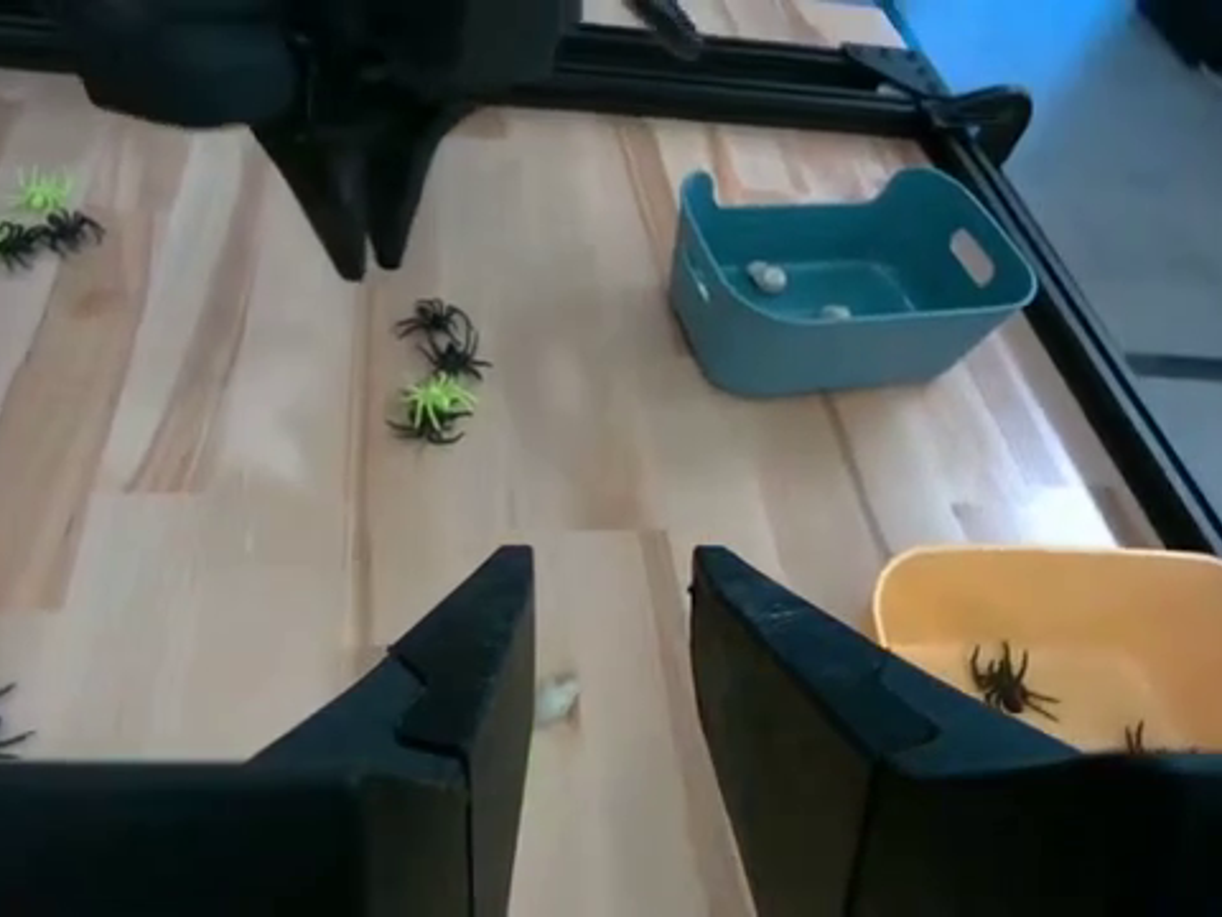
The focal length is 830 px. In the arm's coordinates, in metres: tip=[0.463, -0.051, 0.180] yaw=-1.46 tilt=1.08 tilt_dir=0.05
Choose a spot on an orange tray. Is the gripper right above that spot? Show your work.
Orange tray: pixel (1169, 645)
Going straight down, the gripper lands at: (508, 904)
Offset right in the image ≈ 0.241 m
Offset up in the image ≈ 0.088 m
Image right, in the arm's axes = (cos(yaw), sin(yaw)) = (cos(-1.46), sin(-1.46)) = (0.111, -0.994)
Image up, in the arm's axes = (-sin(yaw), cos(yaw)) = (0.994, 0.111)
Move = offset right × image right + offset up × image up = 0.241 × (0.111, -0.994) + 0.088 × (0.994, 0.111) = (0.114, -0.230) m
New position = tip + move = (0.463, -0.051) + (0.114, -0.230) = (0.577, -0.281) m
Distance to move = √(0.114² + (-0.230)²) = 0.257 m
Lined up (within 0.02 m)? 0.257 ≥ 0.02, so no
